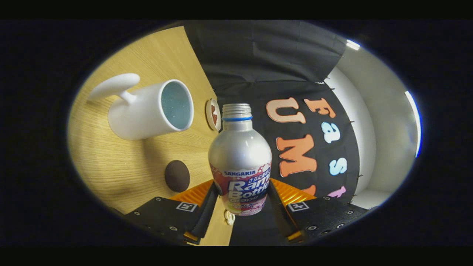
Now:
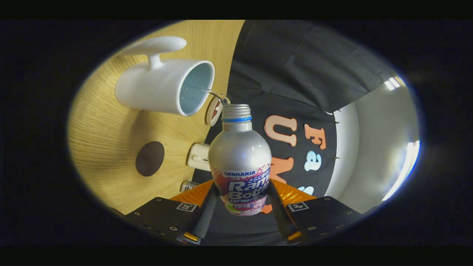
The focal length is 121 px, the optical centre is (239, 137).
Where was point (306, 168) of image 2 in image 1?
[328, 140]
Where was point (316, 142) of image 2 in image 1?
[324, 112]
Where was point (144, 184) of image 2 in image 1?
hidden
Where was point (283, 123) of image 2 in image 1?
[283, 105]
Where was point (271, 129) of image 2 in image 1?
[274, 114]
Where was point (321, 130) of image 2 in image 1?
[322, 100]
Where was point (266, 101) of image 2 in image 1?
[258, 90]
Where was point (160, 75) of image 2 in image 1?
[139, 106]
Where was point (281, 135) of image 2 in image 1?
[287, 116]
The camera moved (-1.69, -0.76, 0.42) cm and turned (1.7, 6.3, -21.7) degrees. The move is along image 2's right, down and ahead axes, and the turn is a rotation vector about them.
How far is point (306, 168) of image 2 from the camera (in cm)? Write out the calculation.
Match in image 1: (328, 140)
Lens distortion: too large to triangulate
Depth: about 89.0 cm
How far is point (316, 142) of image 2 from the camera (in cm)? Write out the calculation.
Match in image 1: (324, 112)
Lens distortion: too large to triangulate
Depth: about 94.6 cm
